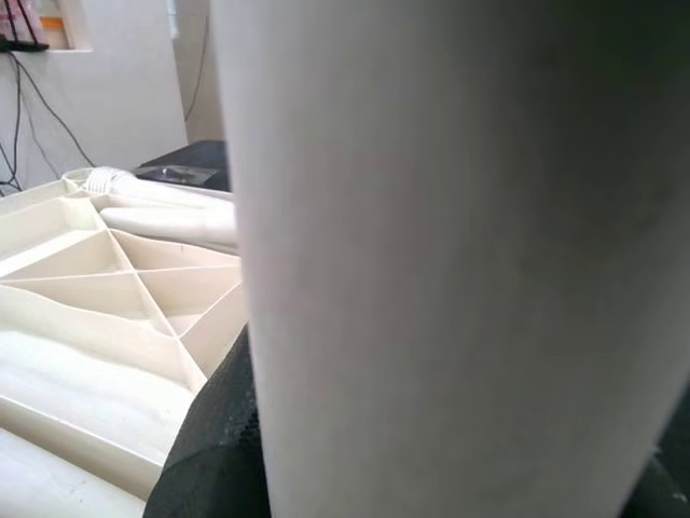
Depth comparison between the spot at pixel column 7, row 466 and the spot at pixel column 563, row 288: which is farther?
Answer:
The spot at pixel column 7, row 466.
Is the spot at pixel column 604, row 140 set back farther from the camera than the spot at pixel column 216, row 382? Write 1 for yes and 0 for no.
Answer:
0
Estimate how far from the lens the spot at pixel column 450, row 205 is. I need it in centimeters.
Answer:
Around 4.3 cm.
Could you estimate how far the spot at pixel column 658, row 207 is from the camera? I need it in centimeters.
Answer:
Around 4.2 cm.
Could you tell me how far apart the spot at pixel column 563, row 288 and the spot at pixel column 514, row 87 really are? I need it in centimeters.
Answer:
Around 2.2 cm.
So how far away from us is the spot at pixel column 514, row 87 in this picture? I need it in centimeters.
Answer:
Around 3.8 cm.
